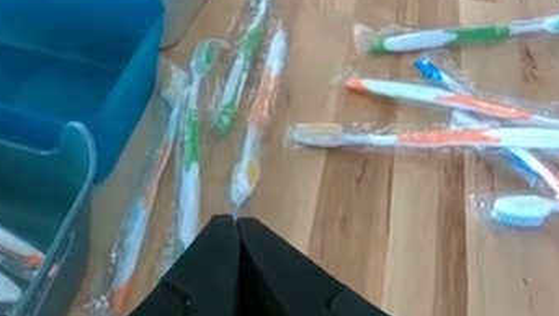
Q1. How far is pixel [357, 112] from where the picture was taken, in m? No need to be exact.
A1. 0.39 metres

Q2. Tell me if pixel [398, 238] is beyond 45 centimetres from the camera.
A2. No

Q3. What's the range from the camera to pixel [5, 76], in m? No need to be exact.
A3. 0.37 metres

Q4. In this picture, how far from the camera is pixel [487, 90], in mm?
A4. 425 millimetres

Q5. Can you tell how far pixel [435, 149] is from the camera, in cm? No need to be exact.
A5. 38 centimetres

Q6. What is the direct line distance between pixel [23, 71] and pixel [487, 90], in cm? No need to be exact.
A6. 35 centimetres

